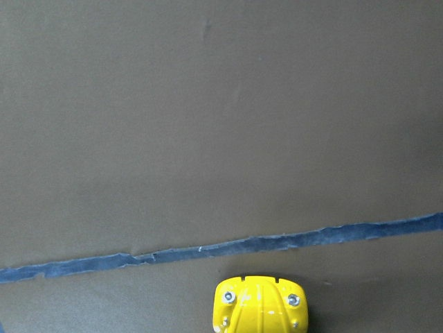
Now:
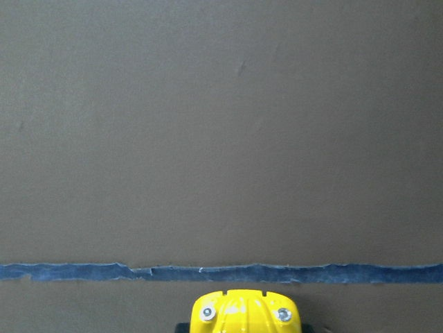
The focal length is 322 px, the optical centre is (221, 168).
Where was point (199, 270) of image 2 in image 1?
[199, 250]
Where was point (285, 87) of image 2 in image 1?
[259, 47]
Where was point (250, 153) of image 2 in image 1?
[230, 130]
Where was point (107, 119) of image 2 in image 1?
[69, 115]
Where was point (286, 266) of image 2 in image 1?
[283, 235]
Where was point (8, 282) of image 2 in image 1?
[26, 281]
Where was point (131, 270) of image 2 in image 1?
[134, 257]
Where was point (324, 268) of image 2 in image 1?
[319, 231]
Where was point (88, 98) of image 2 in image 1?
[41, 94]
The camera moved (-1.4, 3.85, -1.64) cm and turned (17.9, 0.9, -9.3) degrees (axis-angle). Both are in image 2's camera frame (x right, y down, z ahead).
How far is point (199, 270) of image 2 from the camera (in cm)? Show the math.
Match in image 1: (199, 250)
Lens distortion: small
With the camera's turn undone = (199, 250) rotated by (-17.9, -0.9, 9.3) degrees = (167, 364)
Disparity in y = 364 − 270 = 94 px
Pixels from centre = 364 − 168 = 196 px
Depth = (focal length × move down − pixels from centre × move ahead) / disparity = (322 × 3.85 − 196 × (-1.64)) / 94 = (1239.7 − (-321.44)) / 94 = 1561.14 / 94 = 16.6 cm
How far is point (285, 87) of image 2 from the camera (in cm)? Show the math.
Match in image 1: (259, 47)
Lens distortion: small
With the camera's turn undone = (259, 47) rotated by (-17.9, -0.9, 9.3) degrees = (262, 159)
Disparity in y = 159 − 87 = 72 px
Pixels from centre = 159 − 168 = -9 px
Depth = (focal length × move down − pixels from centre × move ahead) / disparity = (322 × 3.85 − (-9) × (-1.64)) / 72 = (1239.7 − 14.76) / 72 = 1224.94 / 72 = 17.0 cm
